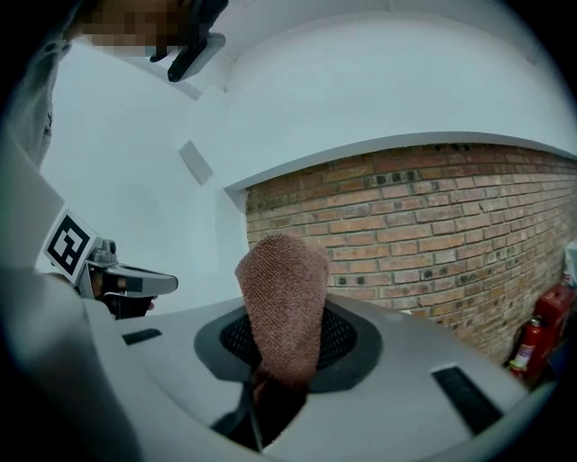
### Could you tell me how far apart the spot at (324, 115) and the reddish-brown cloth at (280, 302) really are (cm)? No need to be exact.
68 cm.

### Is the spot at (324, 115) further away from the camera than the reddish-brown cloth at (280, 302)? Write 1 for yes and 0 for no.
1

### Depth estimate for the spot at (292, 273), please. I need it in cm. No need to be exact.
7 cm.

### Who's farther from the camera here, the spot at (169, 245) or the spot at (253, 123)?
The spot at (253, 123).

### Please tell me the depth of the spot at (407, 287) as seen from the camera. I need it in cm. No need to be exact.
43 cm.

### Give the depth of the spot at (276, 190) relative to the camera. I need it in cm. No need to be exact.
75 cm.

